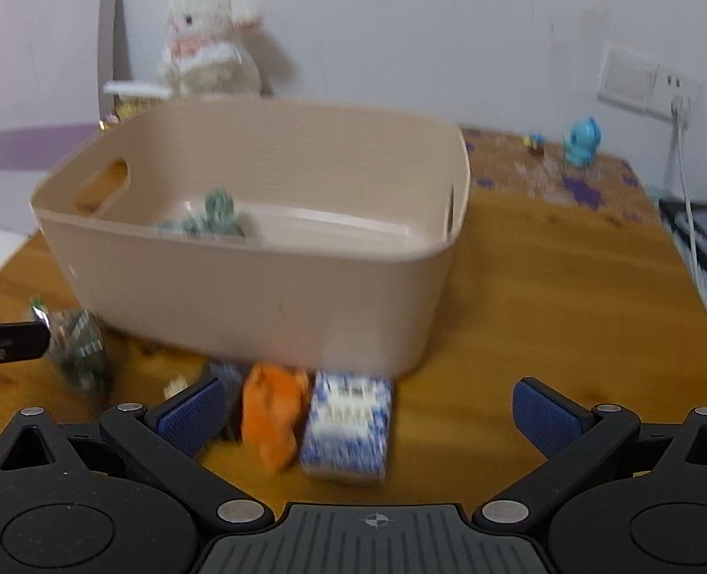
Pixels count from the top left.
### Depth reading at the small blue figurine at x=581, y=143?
Around 52.9 cm.

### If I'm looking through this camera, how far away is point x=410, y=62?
Close to 58.5 cm.

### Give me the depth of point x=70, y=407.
Close to 26.3 cm.

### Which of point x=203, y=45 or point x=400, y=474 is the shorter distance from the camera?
Point x=400, y=474 is closer to the camera.

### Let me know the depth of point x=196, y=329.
27.0 cm from the camera.

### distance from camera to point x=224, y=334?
26.8 cm or so.

